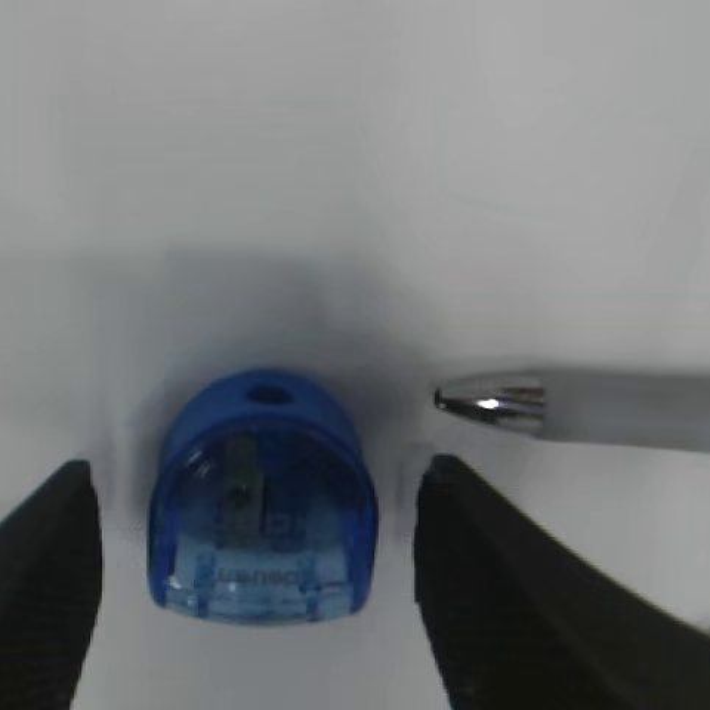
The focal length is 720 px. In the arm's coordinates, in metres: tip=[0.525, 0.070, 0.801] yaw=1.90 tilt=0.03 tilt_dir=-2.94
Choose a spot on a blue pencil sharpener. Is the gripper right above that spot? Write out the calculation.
Blue pencil sharpener: pixel (264, 531)
Where the gripper would land: (255, 479)
Offset right in the picture ~ 0.001 m
Offset up in the picture ~ -0.003 m
Picture right, in the arm's axes = (cos(yaw), sin(yaw)) = (cos(1.90), sin(1.90)) = (-0.323, 0.946)
Picture up, in the arm's axes = (-sin(yaw), cos(yaw)) = (-0.946, -0.323)
Move = offset right * picture right + offset up * picture up = 0.001 * (-0.323, 0.946) + (-0.003) * (-0.946, -0.323) = (0.003, 0.002) m
Target = tip + move = (0.525, 0.070) + (0.003, 0.002) = (0.528, 0.072) m
Distance to move = sqrt(0.003**2 + 0.002**2) = 0.004 m
Lined up (within 0.02 m)? 0.004 < 0.02, so yes
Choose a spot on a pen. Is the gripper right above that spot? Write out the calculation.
Pen: pixel (592, 407)
Where the gripper would land: (255, 479)
Offset right in the picture ~ 0.055 m
Offset up in the picture ~ 0.013 m
Picture right, in the arm's axes = (cos(yaw), sin(yaw)) = (cos(1.90), sin(1.90)) = (-0.323, 0.946)
Picture up, in the arm's axes = (-sin(yaw), cos(yaw)) = (-0.946, -0.323)
Move = offset right * picture right + offset up * picture up = 0.055 * (-0.323, 0.946) + 0.013 * (-0.946, -0.323) = (-0.030, 0.048) m
Target = tip + move = (0.525, 0.070) + (-0.030, 0.048) = (0.495, 0.118) m
Distance to move = sqrt((-0.030)**2 + 0.048**2) = 0.057 m
Lined up (within 0.02 m)? 0.057 >= 0.02, so no
